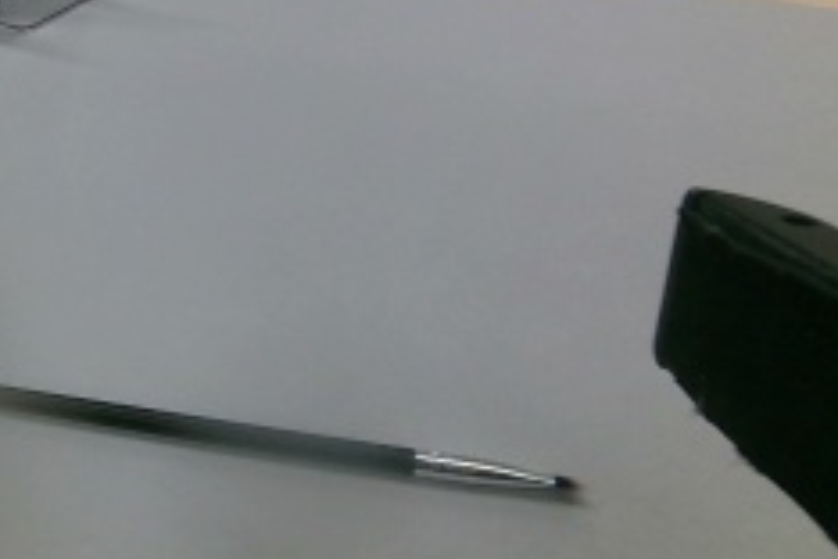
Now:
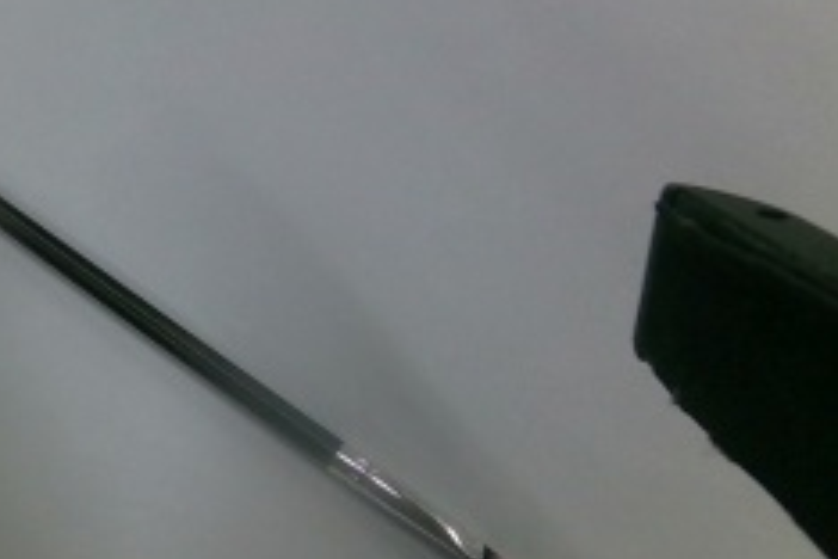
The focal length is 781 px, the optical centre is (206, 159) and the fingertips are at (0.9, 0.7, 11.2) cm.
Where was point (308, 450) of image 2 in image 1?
[381, 467]
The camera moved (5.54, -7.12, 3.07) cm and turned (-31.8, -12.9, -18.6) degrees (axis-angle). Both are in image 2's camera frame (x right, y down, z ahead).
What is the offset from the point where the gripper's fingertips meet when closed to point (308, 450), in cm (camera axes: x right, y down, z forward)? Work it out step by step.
Same point in image 1: (381, 467)
Lens distortion: small
Without the rotation = (381, 467) rotated by (31.8, 12.9, 18.6) degrees = (519, 97)
Disparity in y = 97 - 450 = -353 px
Pixels from centre = 97 - 159 = -62 px
Depth = (focal length * move down - pixels from centre * move ahead) / disparity = (781 * (-7.12) - (-62) * 3.07) / (-353) = (-5560.72 - (-190.34)) / (-353) = -5370.38 / (-353) = 15.2 cm
Right of the camera = (x - centre x) * depth / focal length = (308 - 206) * 15.2 / 781 = 2.0 cm
Down from the camera = (y - centre y) * depth / focal length = (450 - 159) * 15.2 / 781 = 5.7 cm
From the fingertips = (right, down, depth) - fingertips = (2.0, 5.7, 15.2) - (0.9, 0.7, 11.2) = (1.1, 5.0, 4.0) cm
Between the fingers? no
